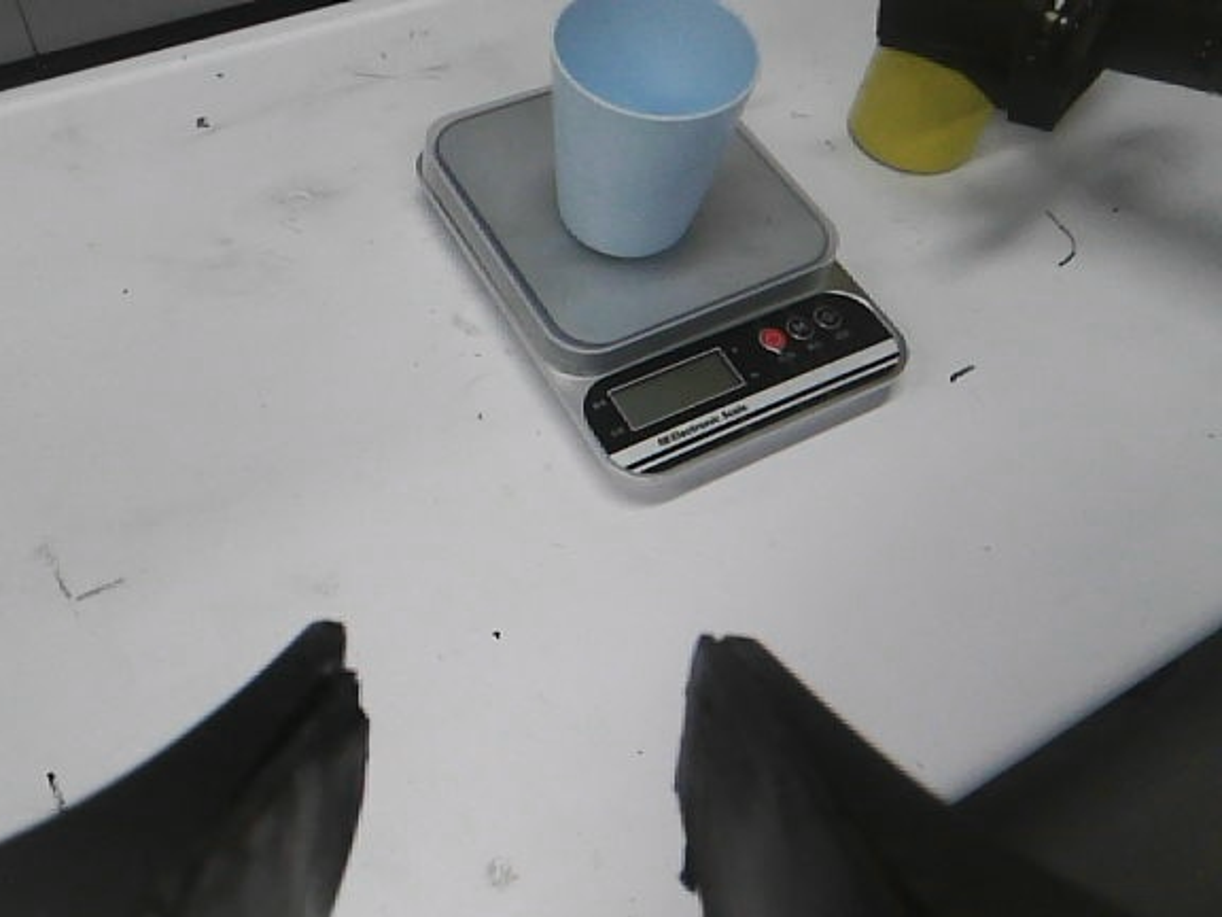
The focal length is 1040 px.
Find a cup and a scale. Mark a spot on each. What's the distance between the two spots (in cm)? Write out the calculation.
Cup: at (654, 75), depth ≈ 40.7 cm
Scale: at (701, 355), depth ≈ 42.6 cm
Offset across the image ≈ 10.9 cm
Depth offset = 42.6 - 40.7 = 1.9 cm
Straight-line distance = sqrt(offset across the image^2 + depth offset^2) = sqrt(10.9^2 + 1.9^2) = 11.1 cm
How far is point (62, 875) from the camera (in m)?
0.067
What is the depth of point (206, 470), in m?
0.405
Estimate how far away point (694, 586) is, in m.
0.394
